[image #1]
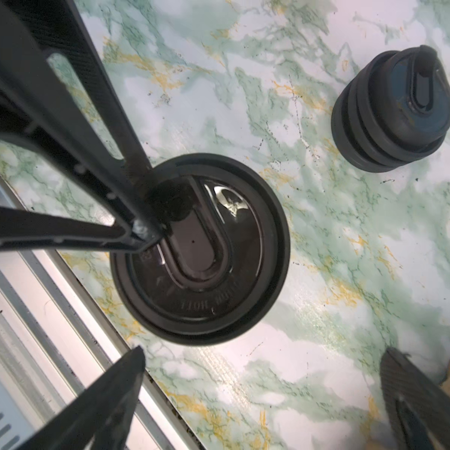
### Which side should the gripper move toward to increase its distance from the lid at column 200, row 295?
right

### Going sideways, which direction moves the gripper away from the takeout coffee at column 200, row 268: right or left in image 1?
right

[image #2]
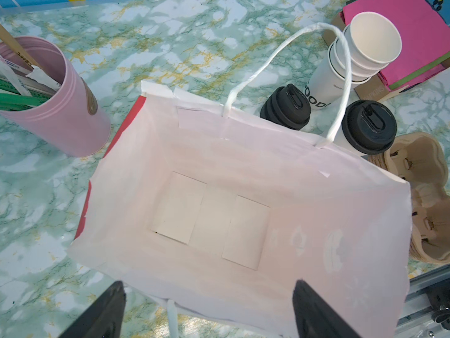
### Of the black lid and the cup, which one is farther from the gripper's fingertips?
cup

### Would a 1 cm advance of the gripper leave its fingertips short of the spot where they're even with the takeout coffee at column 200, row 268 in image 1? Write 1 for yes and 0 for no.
1

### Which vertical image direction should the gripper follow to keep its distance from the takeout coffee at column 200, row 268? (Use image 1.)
down

